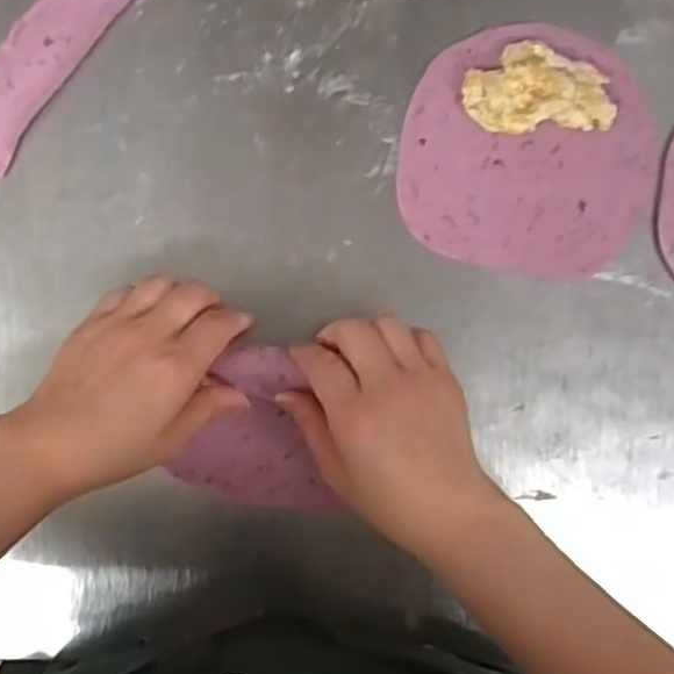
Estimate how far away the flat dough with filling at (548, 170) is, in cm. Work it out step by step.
Edges: (397, 154), (657, 154)
Physical size ≈ 15.3 cm
Apparent size = 657 − 397 = 260 px
Focal length ≈ 770 px
Depth = focal length × physical size / apparent size = 770 × 15.3 / 260 = 45.3 cm
